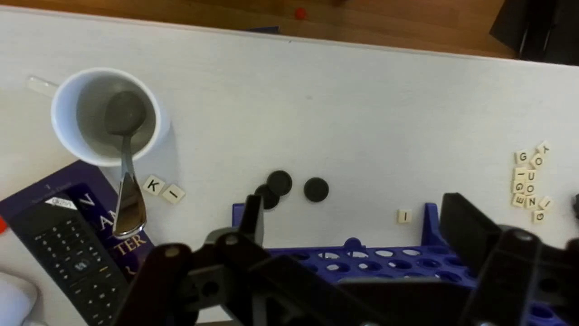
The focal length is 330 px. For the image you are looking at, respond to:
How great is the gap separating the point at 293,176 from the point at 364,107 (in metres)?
0.124

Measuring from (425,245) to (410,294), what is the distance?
0.401 m

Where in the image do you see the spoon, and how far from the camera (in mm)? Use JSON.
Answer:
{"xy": [128, 183], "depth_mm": 254}

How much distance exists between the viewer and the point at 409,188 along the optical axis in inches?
17.51

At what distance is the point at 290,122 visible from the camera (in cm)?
39.7

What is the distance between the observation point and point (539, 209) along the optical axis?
0.490 meters

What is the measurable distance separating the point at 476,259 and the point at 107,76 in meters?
0.282

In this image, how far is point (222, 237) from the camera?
115mm

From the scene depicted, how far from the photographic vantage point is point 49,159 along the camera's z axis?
1.128 ft

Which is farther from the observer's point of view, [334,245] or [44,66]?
[334,245]

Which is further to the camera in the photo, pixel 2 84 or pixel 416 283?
pixel 2 84

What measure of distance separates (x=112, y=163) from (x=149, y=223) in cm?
13.2

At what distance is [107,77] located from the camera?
0.888 feet

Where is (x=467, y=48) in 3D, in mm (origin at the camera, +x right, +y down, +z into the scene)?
(593, -394, 1115)

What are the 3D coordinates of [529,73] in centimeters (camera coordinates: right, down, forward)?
(32.1, -12.4, 44.8)

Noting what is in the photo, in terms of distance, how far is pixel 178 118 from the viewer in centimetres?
36.8

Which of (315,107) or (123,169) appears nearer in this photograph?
(123,169)

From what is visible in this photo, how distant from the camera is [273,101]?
38.8 centimetres
